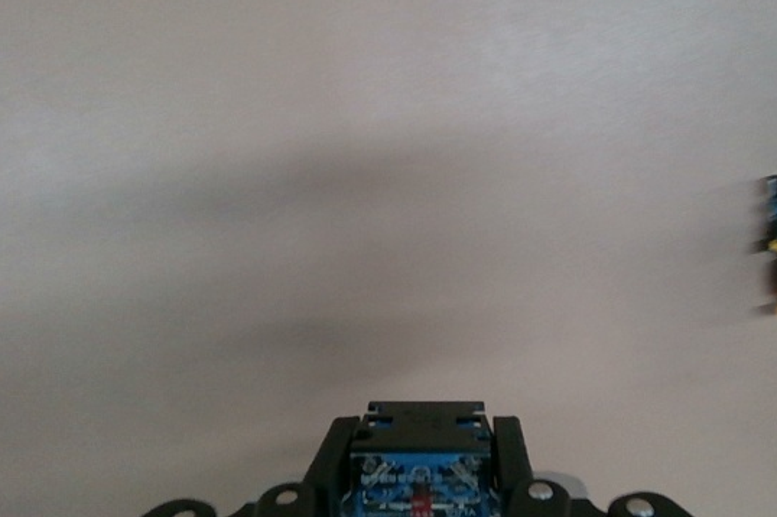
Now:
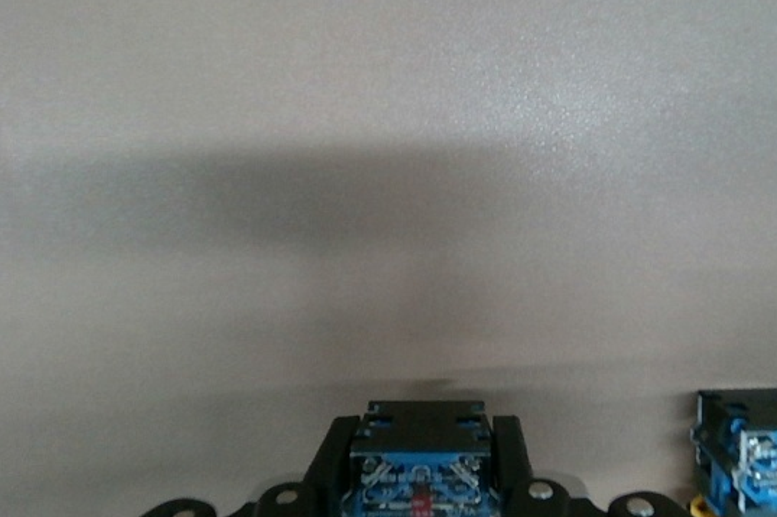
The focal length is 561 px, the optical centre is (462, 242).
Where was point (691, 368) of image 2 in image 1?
[766, 160]
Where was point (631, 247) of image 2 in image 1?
[726, 88]
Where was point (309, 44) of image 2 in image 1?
out of view
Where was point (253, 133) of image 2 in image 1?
[501, 41]
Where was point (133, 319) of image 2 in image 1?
[435, 162]
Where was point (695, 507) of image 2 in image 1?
[776, 240]
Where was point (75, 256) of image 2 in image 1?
[400, 126]
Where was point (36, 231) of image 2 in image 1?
[377, 114]
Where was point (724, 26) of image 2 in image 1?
out of view
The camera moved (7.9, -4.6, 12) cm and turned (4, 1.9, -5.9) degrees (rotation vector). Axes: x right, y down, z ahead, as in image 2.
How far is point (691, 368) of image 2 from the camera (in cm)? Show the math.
In image 1: (766, 160)
Lens distortion: small
With the camera's turn undone = (766, 160) rotated by (-4, -1.9, 5.9) degrees = (745, 231)
Parallax in y = 231 - 368 = -137 px
Pixels from centre = 231 - 242 = -11 px
Depth = (focal length * move down - pixels from centre * move ahead) / parallax = (561 * (-4.6) - (-11) * 12) / (-137) = (-2580.6 - (-132)) / (-137) = -2448.6 / (-137) = 17.9 cm
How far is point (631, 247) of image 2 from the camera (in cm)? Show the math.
In image 1: (726, 88)
Lens distortion: small
With the camera's turn undone = (726, 88) rotated by (-4, -1.9, 5.9) degrees = (712, 157)
Parallax in y = 157 - 247 = -90 px
Pixels from centre = 157 - 242 = -85 px
Depth = (focal length * move down - pixels from centre * move ahead) / parallax = (561 * (-4.6) - (-85) * 12) / (-90) = (-2580.6 - (-1020)) / (-90) = -1560.6 / (-90) = 17.3 cm
